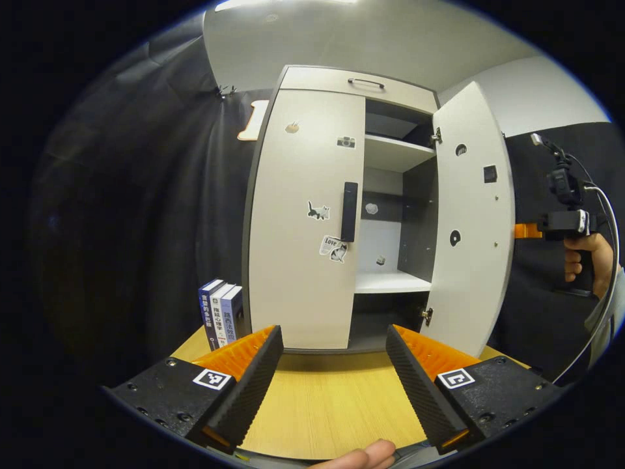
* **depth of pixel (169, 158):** 582 millimeters.
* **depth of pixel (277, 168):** 447 millimeters.
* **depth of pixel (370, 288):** 491 millimeters.
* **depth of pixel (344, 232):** 429 millimeters.
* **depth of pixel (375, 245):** 756 millimeters.
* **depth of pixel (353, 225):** 427 millimeters.
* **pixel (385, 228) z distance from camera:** 748 millimeters.
